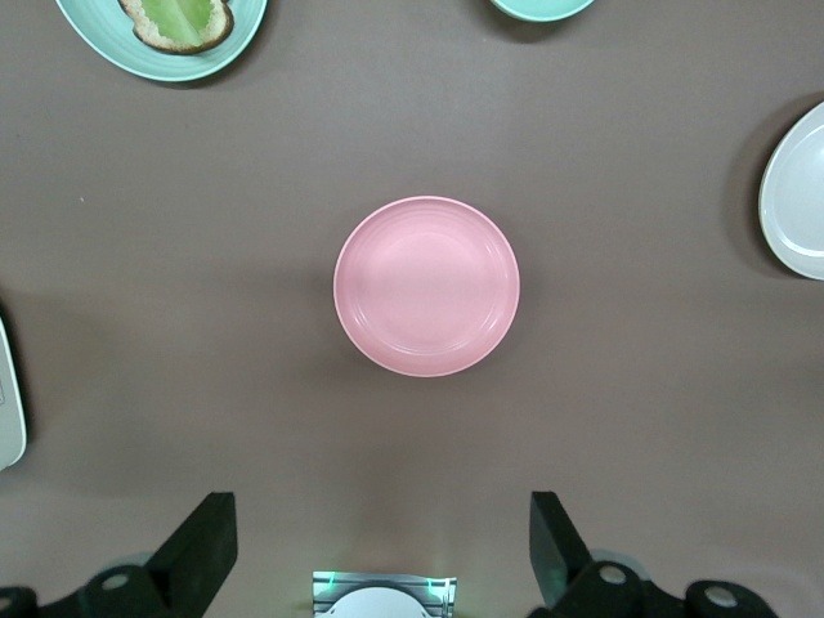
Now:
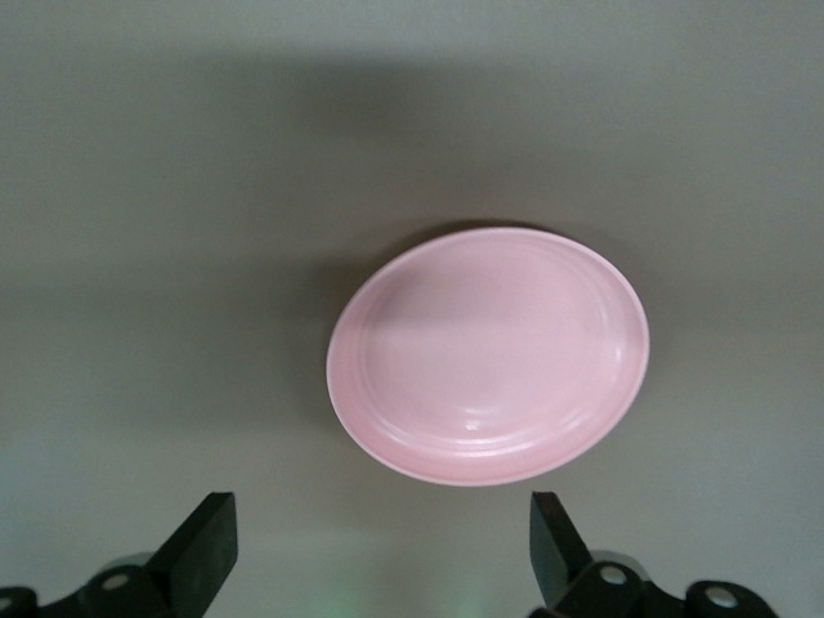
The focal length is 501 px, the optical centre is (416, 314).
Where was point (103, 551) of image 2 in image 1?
[176, 444]
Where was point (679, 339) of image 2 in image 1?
[544, 279]
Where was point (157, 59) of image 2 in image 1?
[263, 121]
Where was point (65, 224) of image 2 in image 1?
[204, 202]
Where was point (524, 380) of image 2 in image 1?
[453, 305]
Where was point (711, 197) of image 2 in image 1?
[542, 189]
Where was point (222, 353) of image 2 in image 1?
[274, 283]
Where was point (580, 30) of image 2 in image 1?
[458, 107]
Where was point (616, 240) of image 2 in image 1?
[494, 214]
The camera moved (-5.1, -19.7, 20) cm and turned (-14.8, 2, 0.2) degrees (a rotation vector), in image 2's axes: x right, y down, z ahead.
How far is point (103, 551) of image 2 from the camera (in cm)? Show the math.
In image 1: (176, 444)
Lens distortion: small
Without the rotation = (176, 444) rotated by (14.8, -2, -0.2) degrees = (163, 314)
Shift in y = 314 - 551 = -237 px
Pixels from centre = 314 - 314 = 0 px
Depth = (focal length * move down - pixels from centre * move ahead) / shift = (501 * (-19.7) - 0 * 20) / (-237) = (-9869.7 - 0) / (-237) = -9869.7 / (-237) = 41.6 cm
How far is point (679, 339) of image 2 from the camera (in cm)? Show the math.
In image 1: (544, 279)
Lens distortion: small
Without the rotation = (544, 279) rotated by (14.8, -2, -0.2) degrees = (531, 144)
Shift in y = 144 - 339 = -195 px
Pixels from centre = 144 - 314 = -170 px
Depth = (focal length * move down - pixels from centre * move ahead) / shift = (501 * (-19.7) - (-170) * 20) / (-195) = (-9869.7 - (-3400)) / (-195) = -6469.7 / (-195) = 33.2 cm
